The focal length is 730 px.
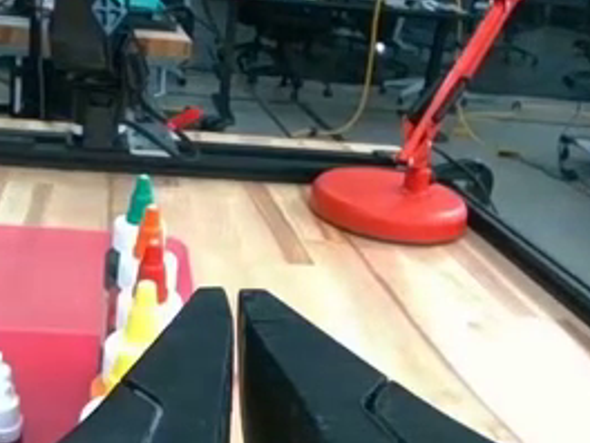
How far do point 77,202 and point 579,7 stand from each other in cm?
437.7

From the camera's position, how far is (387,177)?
0.79 m

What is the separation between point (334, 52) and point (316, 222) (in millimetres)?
3465

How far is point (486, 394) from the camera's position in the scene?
46.4cm

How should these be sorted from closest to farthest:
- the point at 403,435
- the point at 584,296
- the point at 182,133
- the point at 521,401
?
the point at 403,435 → the point at 521,401 → the point at 584,296 → the point at 182,133

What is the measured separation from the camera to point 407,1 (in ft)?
12.74

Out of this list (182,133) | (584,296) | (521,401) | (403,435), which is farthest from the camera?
(182,133)

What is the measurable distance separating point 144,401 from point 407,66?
432.5 centimetres

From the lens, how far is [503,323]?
0.56m

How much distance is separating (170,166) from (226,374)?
70.8 cm

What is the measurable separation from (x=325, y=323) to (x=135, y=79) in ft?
1.23

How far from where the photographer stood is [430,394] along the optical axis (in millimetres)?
453

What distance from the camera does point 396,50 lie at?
4.21m

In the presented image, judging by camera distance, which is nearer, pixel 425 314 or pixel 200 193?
pixel 425 314

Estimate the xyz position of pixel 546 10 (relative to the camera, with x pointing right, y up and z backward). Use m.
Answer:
(1.439, 1.232, -4.481)

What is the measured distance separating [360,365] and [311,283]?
49.2 centimetres

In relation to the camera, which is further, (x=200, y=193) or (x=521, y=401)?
(x=200, y=193)

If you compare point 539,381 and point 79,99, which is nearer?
point 539,381

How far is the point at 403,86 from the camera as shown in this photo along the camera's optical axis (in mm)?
4303

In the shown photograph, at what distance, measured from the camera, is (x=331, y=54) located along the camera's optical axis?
13.262 feet

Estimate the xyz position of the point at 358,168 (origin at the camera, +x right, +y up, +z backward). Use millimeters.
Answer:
(65, 57, -800)

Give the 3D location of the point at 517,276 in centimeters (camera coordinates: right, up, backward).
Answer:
(18.4, -4.6, -65.2)

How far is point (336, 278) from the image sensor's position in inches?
23.17
